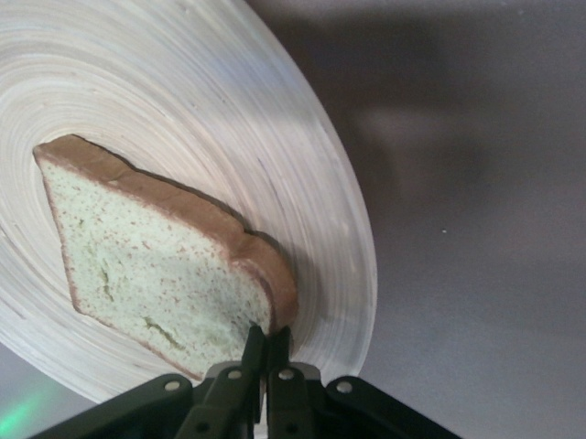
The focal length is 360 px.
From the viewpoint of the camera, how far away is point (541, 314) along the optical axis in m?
0.158

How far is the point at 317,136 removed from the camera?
0.105 meters

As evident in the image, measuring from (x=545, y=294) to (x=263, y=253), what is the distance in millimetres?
123

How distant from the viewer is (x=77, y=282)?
199 millimetres

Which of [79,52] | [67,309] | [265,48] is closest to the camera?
[265,48]

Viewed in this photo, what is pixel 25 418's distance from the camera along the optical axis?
481 mm

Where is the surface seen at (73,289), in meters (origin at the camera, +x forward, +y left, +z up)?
(0.206, 0.130, -0.040)

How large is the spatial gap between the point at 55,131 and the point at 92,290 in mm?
86

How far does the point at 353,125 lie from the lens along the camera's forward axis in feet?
0.464

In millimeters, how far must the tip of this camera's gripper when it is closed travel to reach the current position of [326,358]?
26

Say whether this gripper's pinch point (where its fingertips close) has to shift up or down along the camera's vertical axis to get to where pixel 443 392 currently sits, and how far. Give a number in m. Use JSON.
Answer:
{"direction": "down", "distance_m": 0.039}

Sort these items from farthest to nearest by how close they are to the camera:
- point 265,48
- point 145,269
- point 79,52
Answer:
point 145,269, point 79,52, point 265,48

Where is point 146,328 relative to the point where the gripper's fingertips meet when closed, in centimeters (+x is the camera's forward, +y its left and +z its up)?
(2.7, 7.0, 0.1)

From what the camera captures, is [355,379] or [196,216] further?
[196,216]

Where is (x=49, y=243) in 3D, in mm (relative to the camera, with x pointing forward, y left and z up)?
(225, 158, -15)

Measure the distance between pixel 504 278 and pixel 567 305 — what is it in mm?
28

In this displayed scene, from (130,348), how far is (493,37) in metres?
0.270

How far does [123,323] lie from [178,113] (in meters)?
0.127

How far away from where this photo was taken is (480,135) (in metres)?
0.129

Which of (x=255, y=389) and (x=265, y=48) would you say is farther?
(x=255, y=389)

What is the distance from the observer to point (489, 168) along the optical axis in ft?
0.438

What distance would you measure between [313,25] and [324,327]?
124mm

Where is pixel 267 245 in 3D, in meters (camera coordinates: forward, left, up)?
(0.152, 0.012, -0.011)

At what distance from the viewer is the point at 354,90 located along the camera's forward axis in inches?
5.29

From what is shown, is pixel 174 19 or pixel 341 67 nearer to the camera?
pixel 174 19

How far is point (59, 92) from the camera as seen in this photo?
0.524 feet

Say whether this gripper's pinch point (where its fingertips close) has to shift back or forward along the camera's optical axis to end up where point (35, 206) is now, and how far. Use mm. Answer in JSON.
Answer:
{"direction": "forward", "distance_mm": 47}
